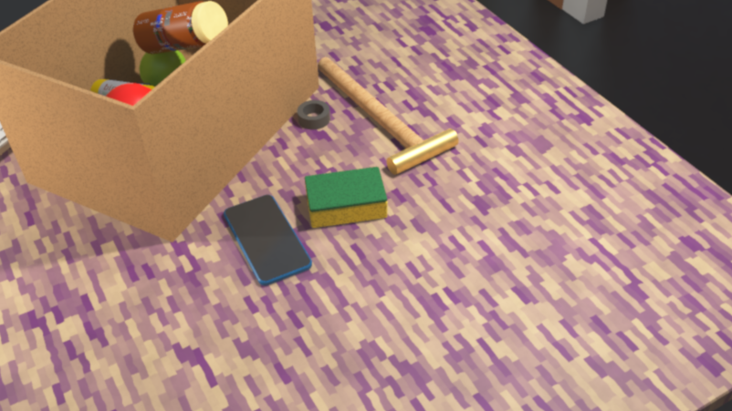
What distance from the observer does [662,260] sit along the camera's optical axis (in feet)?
3.336

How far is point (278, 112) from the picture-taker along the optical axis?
120.8 centimetres

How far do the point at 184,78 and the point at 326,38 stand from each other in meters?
0.469

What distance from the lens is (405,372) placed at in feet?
2.987

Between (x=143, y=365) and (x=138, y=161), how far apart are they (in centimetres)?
24.3

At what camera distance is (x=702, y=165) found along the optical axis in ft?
8.133

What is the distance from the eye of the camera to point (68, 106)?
971mm

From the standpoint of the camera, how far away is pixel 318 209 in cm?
105.0

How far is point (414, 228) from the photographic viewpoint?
107.0 cm

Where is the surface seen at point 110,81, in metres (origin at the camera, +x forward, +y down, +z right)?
(1.134, -0.174, -0.357)

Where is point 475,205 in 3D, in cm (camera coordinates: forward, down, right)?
(109.7, 0.0, 14.9)

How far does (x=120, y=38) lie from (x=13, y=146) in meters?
0.237

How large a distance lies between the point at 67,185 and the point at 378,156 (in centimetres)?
43.3

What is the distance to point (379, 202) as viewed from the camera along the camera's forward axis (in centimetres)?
106.1

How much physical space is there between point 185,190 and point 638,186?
616 millimetres

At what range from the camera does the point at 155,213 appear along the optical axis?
103.8 cm

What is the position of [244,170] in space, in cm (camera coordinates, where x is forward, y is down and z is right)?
(116.1, -5.0, -17.5)

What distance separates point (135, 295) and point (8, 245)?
206 mm
